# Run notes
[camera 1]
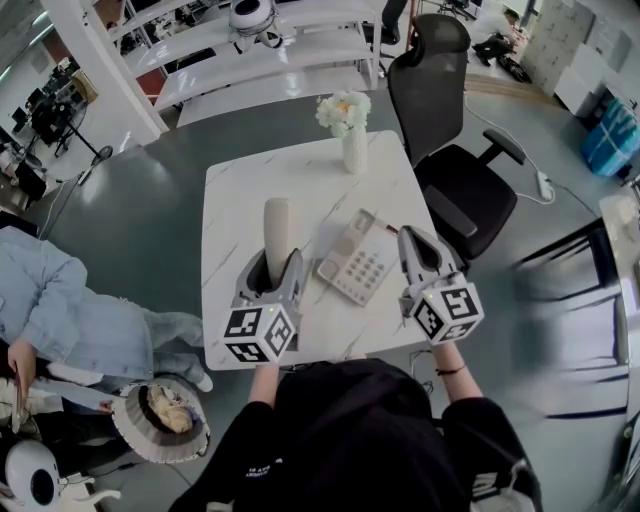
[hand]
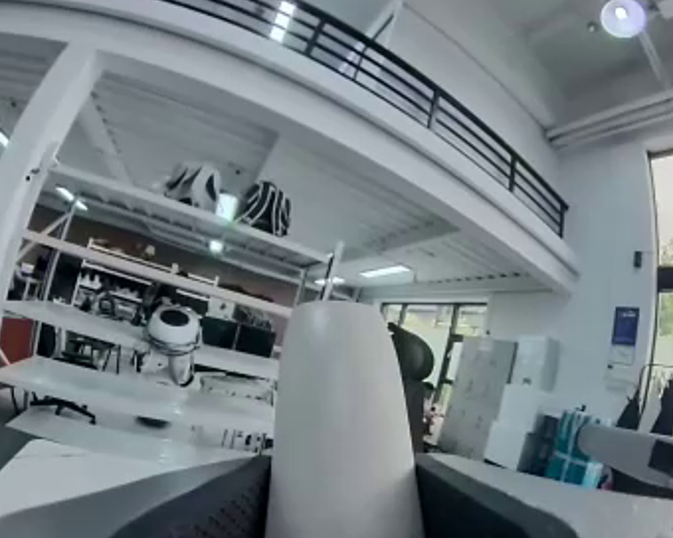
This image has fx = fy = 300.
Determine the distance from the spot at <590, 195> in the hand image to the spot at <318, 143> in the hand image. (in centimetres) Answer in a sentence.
I get 383 cm.
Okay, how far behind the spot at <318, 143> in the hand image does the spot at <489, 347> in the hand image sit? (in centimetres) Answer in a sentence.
I'd say 163 cm.
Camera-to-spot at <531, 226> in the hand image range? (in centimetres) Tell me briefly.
276 cm.
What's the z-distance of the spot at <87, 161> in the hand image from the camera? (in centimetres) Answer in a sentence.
The spot at <87, 161> in the hand image sits about 330 cm away.
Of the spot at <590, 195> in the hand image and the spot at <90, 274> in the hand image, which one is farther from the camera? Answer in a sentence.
That would be the spot at <90, 274> in the hand image.
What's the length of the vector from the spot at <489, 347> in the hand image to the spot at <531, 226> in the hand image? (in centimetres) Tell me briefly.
176 cm
